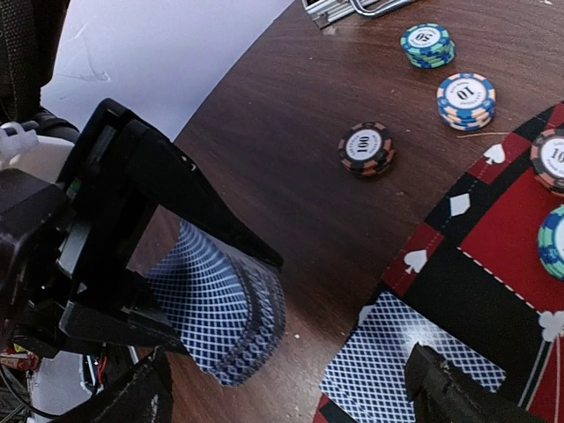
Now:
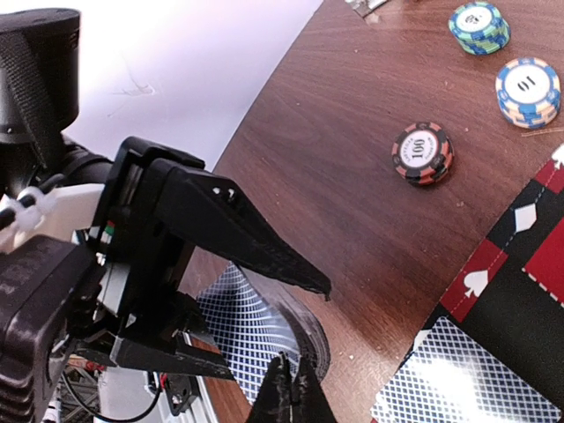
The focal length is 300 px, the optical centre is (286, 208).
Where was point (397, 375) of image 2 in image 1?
[344, 350]
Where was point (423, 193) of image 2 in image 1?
[366, 184]
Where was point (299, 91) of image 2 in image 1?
[251, 91]
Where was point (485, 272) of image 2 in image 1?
[423, 251]
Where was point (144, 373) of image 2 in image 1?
[80, 368]
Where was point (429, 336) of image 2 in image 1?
[373, 310]
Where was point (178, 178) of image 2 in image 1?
[153, 138]
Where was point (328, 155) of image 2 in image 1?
[276, 150]
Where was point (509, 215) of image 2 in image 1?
[445, 202]
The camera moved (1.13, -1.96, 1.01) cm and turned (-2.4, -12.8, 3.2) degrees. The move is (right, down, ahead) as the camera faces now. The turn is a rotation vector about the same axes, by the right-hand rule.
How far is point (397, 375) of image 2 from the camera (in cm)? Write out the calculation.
Match in image 1: (344, 350)
Lens distortion: too large to triangulate
Depth ≈ 14.1 cm
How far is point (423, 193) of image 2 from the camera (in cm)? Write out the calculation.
Match in image 1: (366, 184)
Lens distortion: too large to triangulate
Depth ≈ 17.4 cm
